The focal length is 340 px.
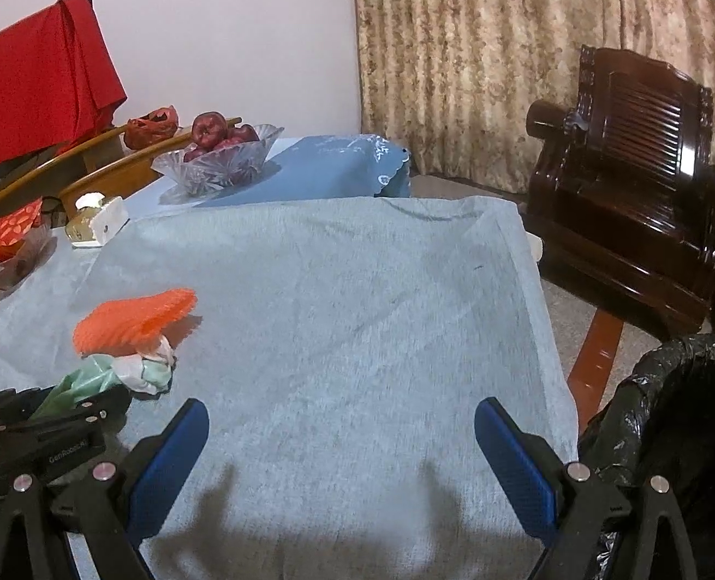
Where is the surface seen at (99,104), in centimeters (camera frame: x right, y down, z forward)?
(-93.2, -70.9, 81.0)

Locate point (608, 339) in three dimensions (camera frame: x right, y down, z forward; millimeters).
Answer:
(796, 140, 829)

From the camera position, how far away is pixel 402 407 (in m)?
0.181

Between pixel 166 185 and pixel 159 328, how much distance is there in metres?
0.656

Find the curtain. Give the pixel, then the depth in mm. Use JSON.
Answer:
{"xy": [477, 53], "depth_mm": 1488}

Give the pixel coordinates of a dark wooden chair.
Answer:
[635,172]

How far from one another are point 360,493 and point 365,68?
2540mm

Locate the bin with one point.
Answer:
(696,444)

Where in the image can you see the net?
(134,319)

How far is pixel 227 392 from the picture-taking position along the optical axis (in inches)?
7.74

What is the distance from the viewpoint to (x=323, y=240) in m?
0.333

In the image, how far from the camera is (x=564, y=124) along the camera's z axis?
0.808 m

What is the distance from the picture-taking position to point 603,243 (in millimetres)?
861

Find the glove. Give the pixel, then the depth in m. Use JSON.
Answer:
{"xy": [90, 381], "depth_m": 0.173}

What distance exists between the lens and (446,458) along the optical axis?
15.0 cm

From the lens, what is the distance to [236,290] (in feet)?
0.947

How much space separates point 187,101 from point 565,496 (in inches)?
75.33

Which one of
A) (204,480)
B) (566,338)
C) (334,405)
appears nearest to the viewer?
(204,480)

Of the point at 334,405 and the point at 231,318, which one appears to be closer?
the point at 334,405

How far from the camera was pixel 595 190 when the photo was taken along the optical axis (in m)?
0.916

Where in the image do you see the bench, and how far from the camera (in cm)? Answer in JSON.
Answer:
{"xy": [341, 336], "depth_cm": 23.2}

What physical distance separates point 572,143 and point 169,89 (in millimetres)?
1785

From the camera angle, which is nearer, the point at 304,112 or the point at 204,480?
the point at 204,480
